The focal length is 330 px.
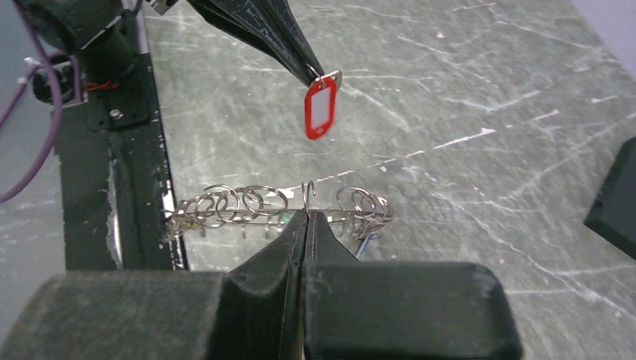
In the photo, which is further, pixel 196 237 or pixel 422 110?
pixel 422 110

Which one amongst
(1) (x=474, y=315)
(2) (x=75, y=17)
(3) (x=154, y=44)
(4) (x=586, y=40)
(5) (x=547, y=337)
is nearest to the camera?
(1) (x=474, y=315)

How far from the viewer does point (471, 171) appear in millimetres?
428

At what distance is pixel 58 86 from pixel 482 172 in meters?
0.55

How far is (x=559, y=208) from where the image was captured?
1.368ft

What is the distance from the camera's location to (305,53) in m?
0.17

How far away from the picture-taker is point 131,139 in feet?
1.34

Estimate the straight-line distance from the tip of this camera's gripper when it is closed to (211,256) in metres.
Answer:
0.26

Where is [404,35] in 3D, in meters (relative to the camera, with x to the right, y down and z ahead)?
(0.127, -0.225, 0.509)

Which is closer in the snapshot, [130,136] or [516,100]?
[130,136]

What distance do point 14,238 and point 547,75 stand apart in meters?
0.74

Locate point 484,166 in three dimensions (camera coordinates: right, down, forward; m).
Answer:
(0.213, -0.017, 0.432)

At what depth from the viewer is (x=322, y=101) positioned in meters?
0.19

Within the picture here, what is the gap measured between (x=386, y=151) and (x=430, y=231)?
0.12 m

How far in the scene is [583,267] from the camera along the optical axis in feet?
1.28

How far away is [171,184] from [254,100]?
154 mm

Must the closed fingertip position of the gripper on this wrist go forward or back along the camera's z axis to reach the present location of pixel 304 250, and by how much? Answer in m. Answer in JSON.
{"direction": "back", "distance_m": 0.053}

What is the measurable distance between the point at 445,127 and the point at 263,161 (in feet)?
0.83

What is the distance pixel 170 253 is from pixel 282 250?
0.32 m

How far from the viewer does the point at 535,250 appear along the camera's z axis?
39.3 centimetres

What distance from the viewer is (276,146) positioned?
1.380 feet

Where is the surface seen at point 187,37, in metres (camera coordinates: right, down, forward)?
(-0.201, -0.208, 0.478)

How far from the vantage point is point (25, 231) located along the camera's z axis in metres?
0.36

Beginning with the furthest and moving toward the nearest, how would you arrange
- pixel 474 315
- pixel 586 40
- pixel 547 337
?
pixel 586 40 > pixel 547 337 > pixel 474 315

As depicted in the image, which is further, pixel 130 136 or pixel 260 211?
pixel 130 136

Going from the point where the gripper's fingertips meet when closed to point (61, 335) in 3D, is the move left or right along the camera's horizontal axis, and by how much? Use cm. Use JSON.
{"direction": "left", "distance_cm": 1.9}

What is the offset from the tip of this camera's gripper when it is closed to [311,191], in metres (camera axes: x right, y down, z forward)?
(-0.009, -0.003, 0.251)
